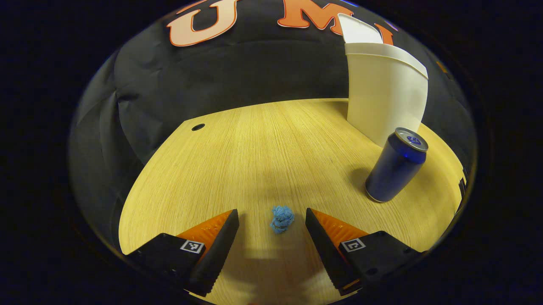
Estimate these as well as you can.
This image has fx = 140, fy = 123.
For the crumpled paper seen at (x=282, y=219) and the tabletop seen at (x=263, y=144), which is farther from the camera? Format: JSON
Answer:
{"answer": "tabletop"}
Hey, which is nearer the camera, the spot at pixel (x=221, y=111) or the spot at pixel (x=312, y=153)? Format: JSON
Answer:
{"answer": "spot at pixel (x=312, y=153)"}
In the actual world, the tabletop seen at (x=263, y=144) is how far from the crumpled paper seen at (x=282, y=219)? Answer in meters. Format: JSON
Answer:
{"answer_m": 0.194}
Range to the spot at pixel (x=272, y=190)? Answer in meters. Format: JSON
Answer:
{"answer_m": 0.198}
